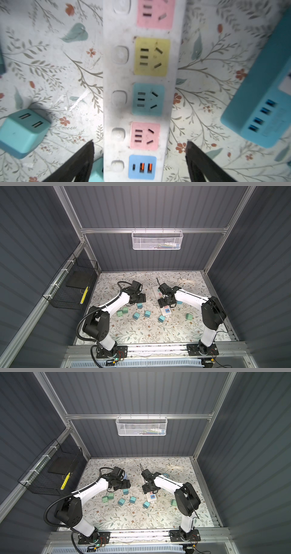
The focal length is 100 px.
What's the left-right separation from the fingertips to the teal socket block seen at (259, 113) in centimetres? right: 13.5 cm
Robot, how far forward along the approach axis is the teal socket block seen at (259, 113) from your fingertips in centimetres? 2.7 cm
